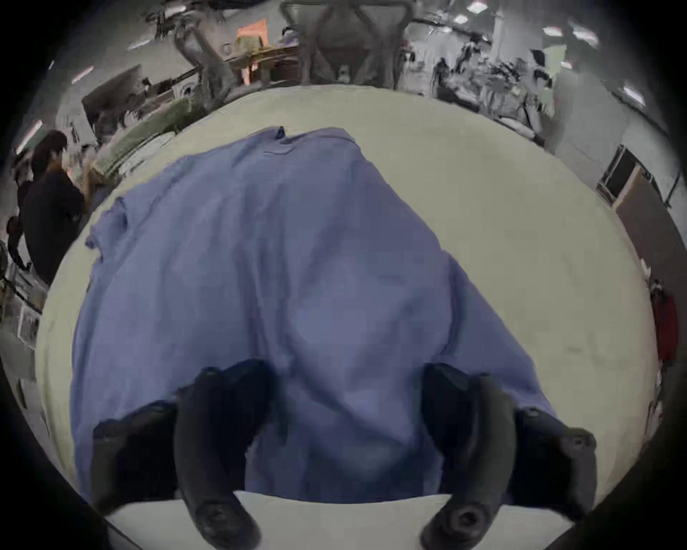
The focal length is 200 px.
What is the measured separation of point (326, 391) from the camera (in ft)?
0.384

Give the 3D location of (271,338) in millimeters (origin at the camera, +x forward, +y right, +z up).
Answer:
(137, -52, -45)

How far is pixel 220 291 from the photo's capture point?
15.3 centimetres

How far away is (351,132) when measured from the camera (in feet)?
0.737

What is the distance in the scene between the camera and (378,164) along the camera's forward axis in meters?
0.181

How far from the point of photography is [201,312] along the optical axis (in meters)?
0.146

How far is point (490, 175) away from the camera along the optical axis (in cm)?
19.0

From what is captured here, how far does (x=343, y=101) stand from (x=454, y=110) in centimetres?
29.7

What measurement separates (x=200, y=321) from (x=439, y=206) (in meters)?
0.223

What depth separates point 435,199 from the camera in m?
0.156

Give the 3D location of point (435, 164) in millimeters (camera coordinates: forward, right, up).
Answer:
(188, 100, 122)

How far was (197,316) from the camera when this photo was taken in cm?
14.4

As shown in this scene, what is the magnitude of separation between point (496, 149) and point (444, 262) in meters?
0.299

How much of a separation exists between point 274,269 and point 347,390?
10.4 cm

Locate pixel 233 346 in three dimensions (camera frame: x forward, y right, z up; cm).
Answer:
(13.6, -8.5, -5.4)

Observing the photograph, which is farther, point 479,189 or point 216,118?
point 216,118

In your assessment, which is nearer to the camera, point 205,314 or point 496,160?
point 205,314

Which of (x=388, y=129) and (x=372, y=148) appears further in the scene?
(x=388, y=129)

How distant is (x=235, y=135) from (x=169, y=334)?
0.302m

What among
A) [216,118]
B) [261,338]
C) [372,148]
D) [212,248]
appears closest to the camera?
[261,338]

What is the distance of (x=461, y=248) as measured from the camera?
0.430 feet

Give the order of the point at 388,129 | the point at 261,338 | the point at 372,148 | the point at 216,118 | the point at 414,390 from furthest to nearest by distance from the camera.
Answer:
the point at 216,118 > the point at 388,129 > the point at 372,148 > the point at 261,338 > the point at 414,390

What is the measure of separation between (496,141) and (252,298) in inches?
19.29
